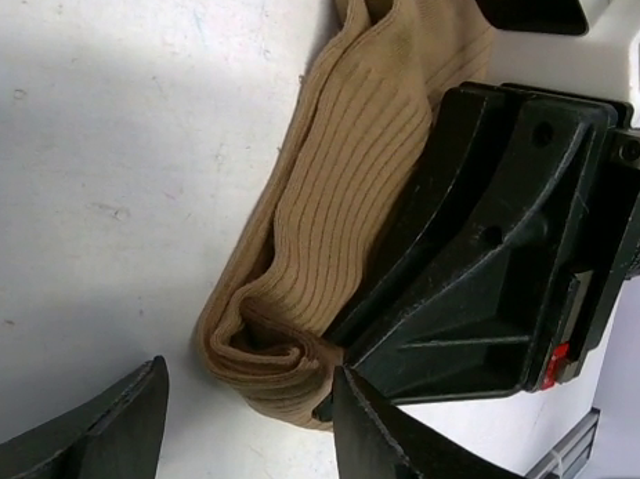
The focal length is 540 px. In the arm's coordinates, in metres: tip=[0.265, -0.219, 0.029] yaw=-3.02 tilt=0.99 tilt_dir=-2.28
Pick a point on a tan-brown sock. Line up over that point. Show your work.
Tan-brown sock: pixel (413, 39)
Going straight down, the gripper lands at: (204, 359)
Gap right in the image ≈ 0.085 m
Gap up in the image ≈ 0.097 m
Image right, in the arm's axes = (cos(yaw), sin(yaw)) = (cos(-3.02), sin(-3.02)) = (-0.993, -0.121)
Image up, in the arm's axes = (-sin(yaw), cos(yaw)) = (0.121, -0.993)
Move = gap right × image right + gap up × image up = 0.085 × (-0.993, -0.121) + 0.097 × (0.121, -0.993) = (-0.073, -0.107) m
Goal = tip + move = (0.265, -0.219) + (-0.073, -0.107) = (0.192, -0.326) m
Distance to move = √((-0.073)² + (-0.107)²) = 0.130 m
Lined up already (within 0.02 m)? 0.130 ≥ 0.02, so no
